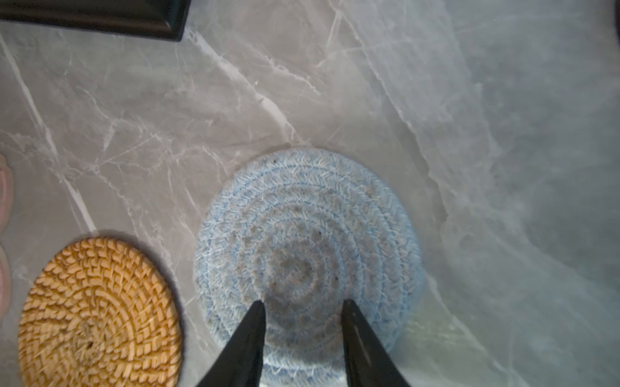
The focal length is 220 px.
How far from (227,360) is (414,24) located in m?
0.150

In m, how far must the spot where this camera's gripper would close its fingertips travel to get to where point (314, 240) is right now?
0.030

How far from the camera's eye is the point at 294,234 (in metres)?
0.110

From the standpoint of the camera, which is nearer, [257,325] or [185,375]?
[257,325]

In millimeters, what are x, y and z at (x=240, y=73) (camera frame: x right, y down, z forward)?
(-35, -61, 122)

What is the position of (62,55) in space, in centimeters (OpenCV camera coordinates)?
(-16.4, -8.5, 14.7)

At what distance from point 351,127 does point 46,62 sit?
212 millimetres

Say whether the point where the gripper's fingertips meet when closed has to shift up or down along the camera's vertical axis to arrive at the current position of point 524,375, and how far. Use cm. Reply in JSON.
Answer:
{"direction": "down", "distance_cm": 2.1}

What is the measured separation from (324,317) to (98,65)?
199 mm

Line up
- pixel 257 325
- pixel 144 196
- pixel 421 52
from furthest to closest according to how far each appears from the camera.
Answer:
pixel 144 196 > pixel 421 52 > pixel 257 325

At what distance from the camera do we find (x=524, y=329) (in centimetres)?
9.1

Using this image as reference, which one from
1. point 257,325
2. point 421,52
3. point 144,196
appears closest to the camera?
point 257,325

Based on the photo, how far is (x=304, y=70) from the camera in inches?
4.52

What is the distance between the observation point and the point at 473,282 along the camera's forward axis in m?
0.095

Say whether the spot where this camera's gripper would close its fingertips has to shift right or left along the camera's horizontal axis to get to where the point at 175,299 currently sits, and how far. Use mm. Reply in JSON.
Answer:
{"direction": "left", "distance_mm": 71}

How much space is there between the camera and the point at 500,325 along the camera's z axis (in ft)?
0.302

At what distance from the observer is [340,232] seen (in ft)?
0.350

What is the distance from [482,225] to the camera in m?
0.096

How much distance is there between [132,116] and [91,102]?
0.035 metres

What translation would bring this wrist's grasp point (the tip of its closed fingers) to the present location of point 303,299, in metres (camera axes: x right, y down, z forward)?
(-0.001, 0.000, 0.012)

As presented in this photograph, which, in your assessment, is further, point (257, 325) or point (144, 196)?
point (144, 196)

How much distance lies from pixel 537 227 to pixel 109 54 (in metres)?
0.249

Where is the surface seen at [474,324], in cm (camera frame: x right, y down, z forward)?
(7.4, 5.5, 9.4)

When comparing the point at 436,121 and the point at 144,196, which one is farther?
the point at 144,196

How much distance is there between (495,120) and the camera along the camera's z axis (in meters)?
0.098

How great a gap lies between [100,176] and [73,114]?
0.046 metres

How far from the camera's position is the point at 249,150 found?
11.8cm
